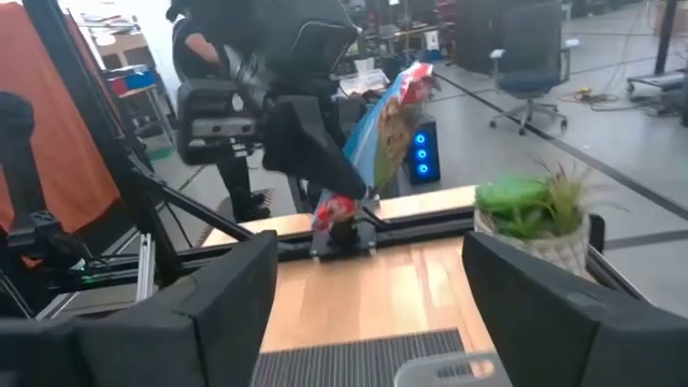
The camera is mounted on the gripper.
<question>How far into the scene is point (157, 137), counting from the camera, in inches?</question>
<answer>186.9 inches</answer>
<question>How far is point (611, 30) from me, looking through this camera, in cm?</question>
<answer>454.5 centimetres</answer>
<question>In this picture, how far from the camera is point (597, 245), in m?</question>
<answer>0.550 metres</answer>
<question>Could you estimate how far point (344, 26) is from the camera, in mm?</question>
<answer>240 millimetres</answer>
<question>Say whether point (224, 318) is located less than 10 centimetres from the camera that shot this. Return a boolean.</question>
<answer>True</answer>
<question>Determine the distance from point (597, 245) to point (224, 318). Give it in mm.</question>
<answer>650 millimetres</answer>
